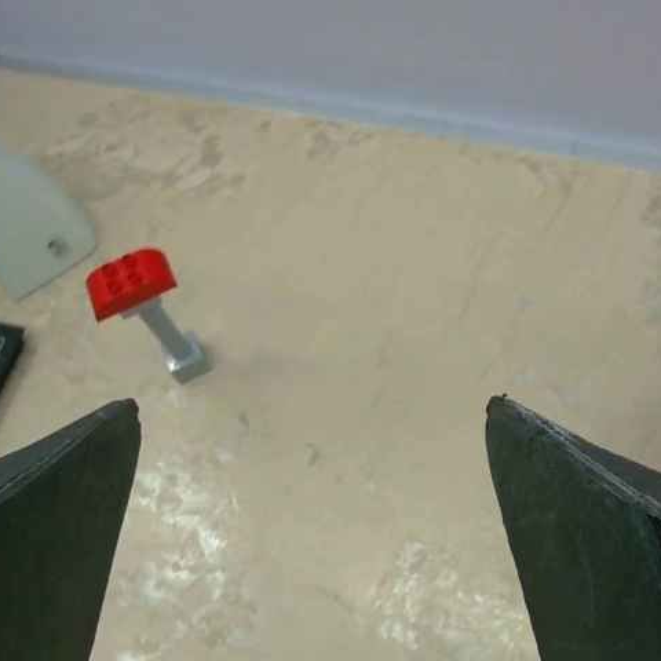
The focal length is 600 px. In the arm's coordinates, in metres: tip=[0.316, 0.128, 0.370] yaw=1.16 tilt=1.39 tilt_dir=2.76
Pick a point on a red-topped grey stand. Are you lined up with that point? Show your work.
Red-topped grey stand: pixel (141, 295)
Where the gripper would land if it went straight down: (378, 627)
Gap right in the picture ≈ -0.147 m
Gap up in the picture ≈ 0.195 m
Picture right, in the arm's axes = (cos(yaw), sin(yaw)) = (cos(1.16), sin(1.16)) = (0.399, 0.917)
Picture up, in the arm's axes = (-sin(yaw), cos(yaw)) = (-0.917, 0.399)
Move = gap right × picture right + gap up × picture up = -0.147 × (0.399, 0.917) + 0.195 × (-0.917, 0.399) = (-0.237, -0.057) m
Target = tip + move = (0.316, 0.128) + (-0.237, -0.057) = (0.079, 0.071) m
Length of the move = √((-0.237)² + (-0.057)²) = 0.244 m
Lined up (within 0.02 m)? 0.244 ≥ 0.02, so no
